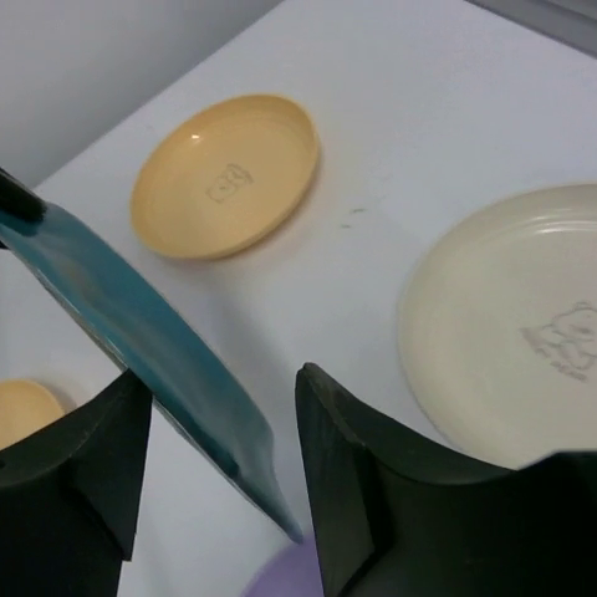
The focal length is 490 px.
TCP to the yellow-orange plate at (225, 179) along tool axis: 0.330 meters.
